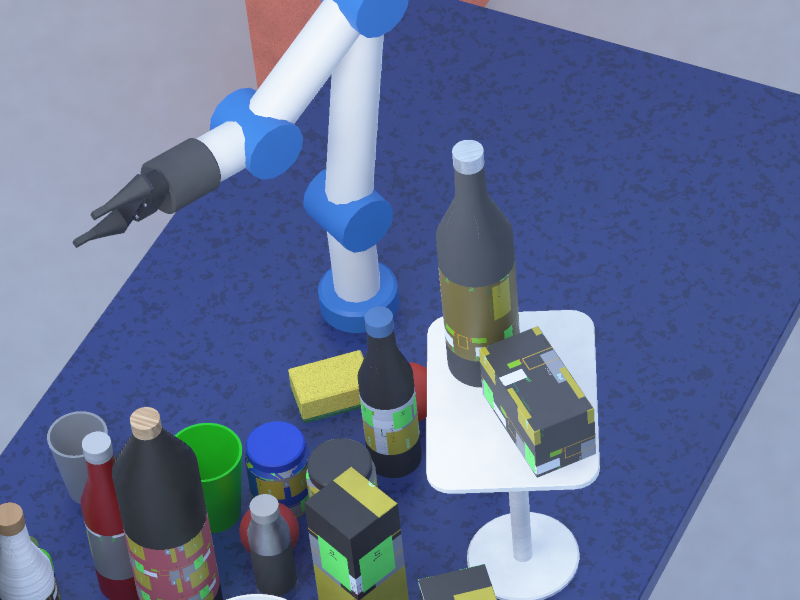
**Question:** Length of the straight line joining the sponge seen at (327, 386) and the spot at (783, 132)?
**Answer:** 2.2 ft.

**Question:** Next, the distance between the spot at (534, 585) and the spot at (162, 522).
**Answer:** 1.4 ft.

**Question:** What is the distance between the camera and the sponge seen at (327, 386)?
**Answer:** 11.8 ft.

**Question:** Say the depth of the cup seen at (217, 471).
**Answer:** 11.5 ft.

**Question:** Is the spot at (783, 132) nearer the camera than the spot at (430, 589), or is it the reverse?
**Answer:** The spot at (430, 589).

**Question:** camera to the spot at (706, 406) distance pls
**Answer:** 11.7 ft.

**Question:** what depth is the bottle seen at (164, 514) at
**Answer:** 10.7 ft.

